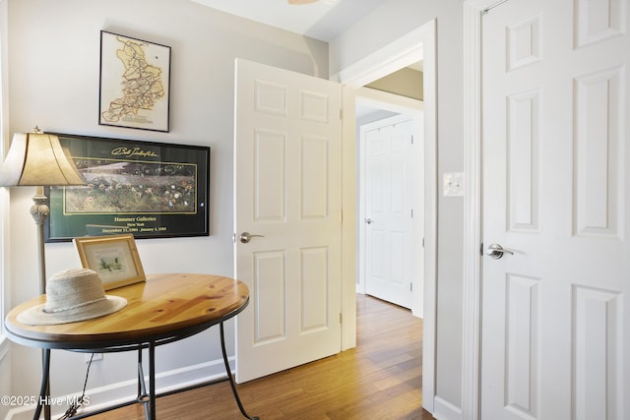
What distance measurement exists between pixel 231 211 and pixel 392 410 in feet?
5.23

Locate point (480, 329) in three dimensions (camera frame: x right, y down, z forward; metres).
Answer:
(0.82, 0.59, 1.58)

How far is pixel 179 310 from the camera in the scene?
3.67ft

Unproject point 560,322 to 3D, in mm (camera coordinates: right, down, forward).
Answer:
(1003, 458, 1308)

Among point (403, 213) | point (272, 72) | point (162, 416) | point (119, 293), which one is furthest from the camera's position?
point (403, 213)

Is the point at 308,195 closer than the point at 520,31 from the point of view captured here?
No

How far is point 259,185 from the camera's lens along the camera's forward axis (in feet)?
6.99

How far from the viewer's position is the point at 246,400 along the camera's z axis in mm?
1904

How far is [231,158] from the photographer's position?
7.45ft

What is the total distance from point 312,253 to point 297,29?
5.65 ft

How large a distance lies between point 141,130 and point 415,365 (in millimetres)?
2470

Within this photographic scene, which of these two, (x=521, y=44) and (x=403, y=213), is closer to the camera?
(x=521, y=44)

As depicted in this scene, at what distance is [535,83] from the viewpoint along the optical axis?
1.39 metres

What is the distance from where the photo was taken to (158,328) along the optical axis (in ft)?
3.19

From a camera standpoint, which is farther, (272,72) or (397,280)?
(397,280)

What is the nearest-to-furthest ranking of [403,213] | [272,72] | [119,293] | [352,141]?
[119,293] < [272,72] < [352,141] < [403,213]

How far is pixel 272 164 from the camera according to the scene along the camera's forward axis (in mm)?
2178

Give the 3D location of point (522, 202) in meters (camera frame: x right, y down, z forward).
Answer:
(0.93, -0.04, 1.44)

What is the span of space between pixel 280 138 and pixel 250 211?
0.55m

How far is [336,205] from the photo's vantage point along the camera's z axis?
2467 millimetres

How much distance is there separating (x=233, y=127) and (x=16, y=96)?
1.15 m

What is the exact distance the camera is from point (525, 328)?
142 centimetres

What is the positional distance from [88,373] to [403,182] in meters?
3.27
